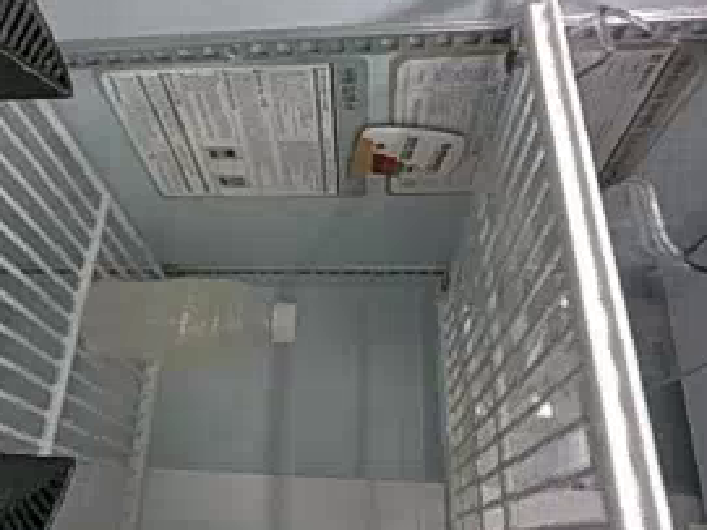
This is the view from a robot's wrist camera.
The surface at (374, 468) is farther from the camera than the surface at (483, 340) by 0.123 meters.
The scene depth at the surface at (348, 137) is 0.379 meters.
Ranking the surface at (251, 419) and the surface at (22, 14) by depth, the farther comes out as the surface at (251, 419).
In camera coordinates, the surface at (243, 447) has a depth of 0.510 meters.
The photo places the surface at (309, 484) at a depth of 0.487 meters.
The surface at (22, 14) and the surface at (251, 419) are 0.435 meters apart.
